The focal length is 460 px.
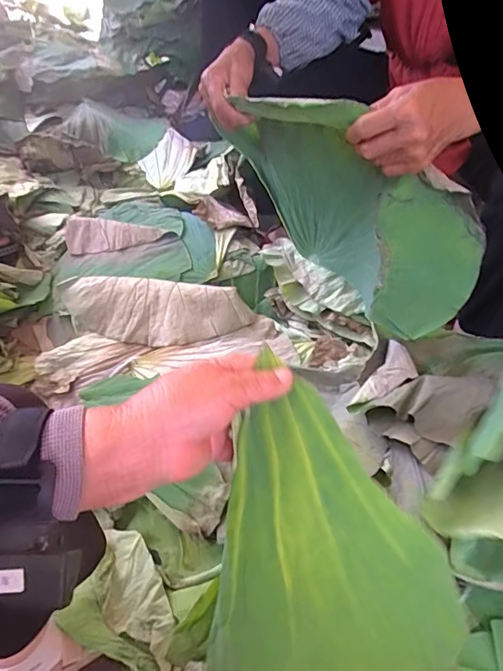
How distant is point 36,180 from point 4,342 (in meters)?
0.44

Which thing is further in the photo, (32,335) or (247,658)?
(32,335)

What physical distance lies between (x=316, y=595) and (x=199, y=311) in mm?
580

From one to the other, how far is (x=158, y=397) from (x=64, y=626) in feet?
1.35

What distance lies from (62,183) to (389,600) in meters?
1.17

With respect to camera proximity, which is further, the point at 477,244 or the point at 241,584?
the point at 477,244

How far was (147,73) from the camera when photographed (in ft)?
4.48

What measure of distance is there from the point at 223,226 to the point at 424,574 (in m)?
0.77

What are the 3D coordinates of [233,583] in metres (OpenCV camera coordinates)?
(-0.013, 0.173, 0.325)

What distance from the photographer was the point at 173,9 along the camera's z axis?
121.3 cm

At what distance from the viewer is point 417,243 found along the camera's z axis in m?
0.54

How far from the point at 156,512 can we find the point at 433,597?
0.40 metres

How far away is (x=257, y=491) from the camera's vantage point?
1.056 feet

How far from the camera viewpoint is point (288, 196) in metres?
0.72

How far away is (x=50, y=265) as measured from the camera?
3.343 feet

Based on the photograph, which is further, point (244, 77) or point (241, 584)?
point (244, 77)

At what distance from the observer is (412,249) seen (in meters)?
0.54

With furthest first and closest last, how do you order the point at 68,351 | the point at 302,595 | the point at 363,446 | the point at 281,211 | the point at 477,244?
the point at 68,351
the point at 281,211
the point at 363,446
the point at 477,244
the point at 302,595

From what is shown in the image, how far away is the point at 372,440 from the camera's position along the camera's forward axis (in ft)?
1.95

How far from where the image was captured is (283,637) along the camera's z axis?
0.32 metres

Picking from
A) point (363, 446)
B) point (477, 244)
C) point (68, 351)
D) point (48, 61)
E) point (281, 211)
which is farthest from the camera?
point (48, 61)

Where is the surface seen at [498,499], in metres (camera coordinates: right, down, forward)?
(0.191, 0.127, 0.360)

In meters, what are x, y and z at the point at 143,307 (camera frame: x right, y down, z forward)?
(-0.195, -0.051, 0.842)
